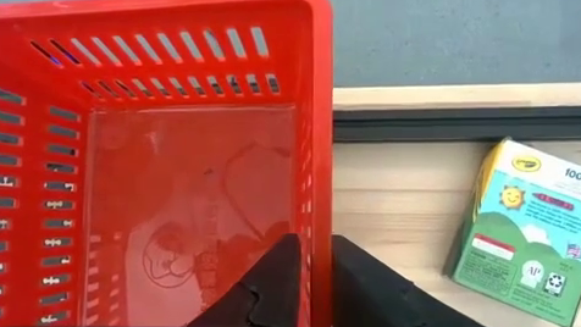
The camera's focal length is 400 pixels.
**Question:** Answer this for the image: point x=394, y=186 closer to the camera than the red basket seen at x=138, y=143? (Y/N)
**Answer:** N

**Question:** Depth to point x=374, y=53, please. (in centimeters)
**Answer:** 105.9 centimeters

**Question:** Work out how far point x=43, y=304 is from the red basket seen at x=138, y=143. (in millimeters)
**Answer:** 71 millimeters

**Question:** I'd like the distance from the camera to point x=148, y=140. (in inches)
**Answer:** 6.5 inches

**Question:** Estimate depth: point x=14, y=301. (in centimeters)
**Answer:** 13.1 centimeters

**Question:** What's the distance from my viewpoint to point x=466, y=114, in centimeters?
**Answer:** 26.5 centimeters

